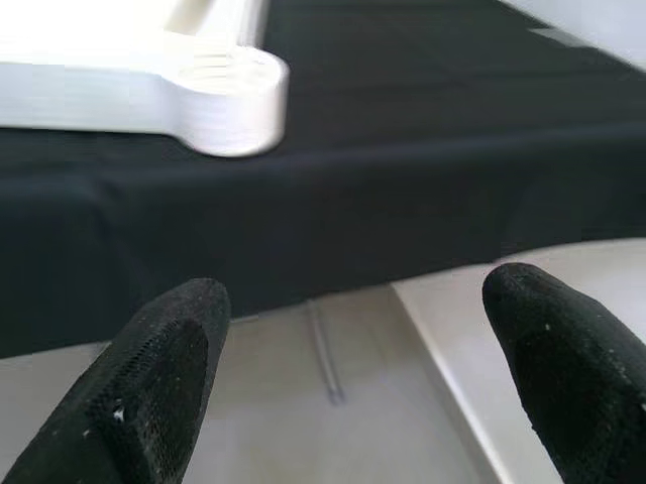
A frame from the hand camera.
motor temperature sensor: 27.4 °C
Taking 2 m as the threshold, is the thin metal leg seen at 323,352 beyond it from the camera?

nope

Tell me how far into the scene pixel 517,167 sits, measured from the camera. Report lengths in meters.

0.300

Which sits in front relative to the camera, pixel 471,427 or pixel 488,237?

pixel 488,237

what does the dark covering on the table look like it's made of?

It looks like black fabric.

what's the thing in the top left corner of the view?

a white object with a rounded end

Give me the direct distance from pixel 617,57 to the thin metal leg seen at 323,352. Report lengths in meters.

0.877

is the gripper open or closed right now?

open

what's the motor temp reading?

The motor temperature reads 27.4 °C.

